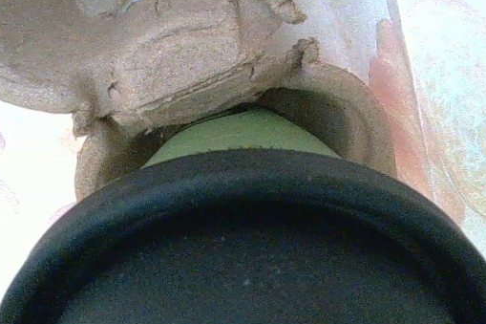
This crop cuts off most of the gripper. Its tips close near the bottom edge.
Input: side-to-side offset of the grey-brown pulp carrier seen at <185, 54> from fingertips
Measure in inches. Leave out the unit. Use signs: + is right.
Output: -0.7
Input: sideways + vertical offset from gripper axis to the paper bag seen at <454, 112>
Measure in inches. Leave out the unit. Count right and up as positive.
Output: (3.5, 1.0)
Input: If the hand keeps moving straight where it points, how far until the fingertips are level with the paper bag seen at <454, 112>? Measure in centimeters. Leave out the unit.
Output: 9.3
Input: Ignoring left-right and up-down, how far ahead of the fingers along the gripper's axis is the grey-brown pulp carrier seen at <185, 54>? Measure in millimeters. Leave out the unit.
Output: 40
